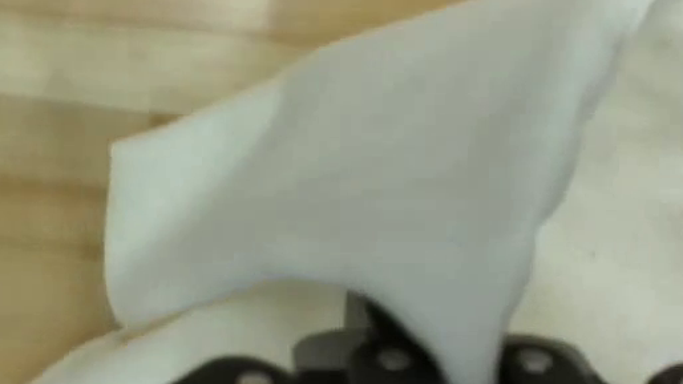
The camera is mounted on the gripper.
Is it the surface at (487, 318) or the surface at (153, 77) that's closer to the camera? the surface at (487, 318)
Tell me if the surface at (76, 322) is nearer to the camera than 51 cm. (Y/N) Y
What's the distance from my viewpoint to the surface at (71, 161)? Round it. 31 cm
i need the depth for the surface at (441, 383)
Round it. 13 cm
